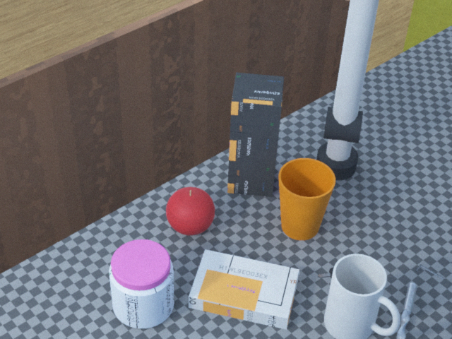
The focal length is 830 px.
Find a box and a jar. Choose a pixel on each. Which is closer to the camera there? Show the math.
Box: pixel (254, 133), depth ~ 127.0 cm
Jar: pixel (142, 284), depth ~ 110.4 cm
Compare the depths: 110.4 < 127.0
Closer: jar
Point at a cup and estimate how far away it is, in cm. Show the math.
Pixel: (301, 209)
Edges: (307, 158), (307, 239)
Apparent size = 239 - 158 = 81 px
Real size ~ 12.8 cm
Depth = focal length * real size / apparent size = 830 * 12.8 / 81 = 131.2 cm
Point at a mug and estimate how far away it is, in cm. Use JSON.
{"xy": [354, 308], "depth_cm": 111.1}
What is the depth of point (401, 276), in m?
1.25
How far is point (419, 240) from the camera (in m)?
1.31
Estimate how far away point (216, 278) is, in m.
1.21
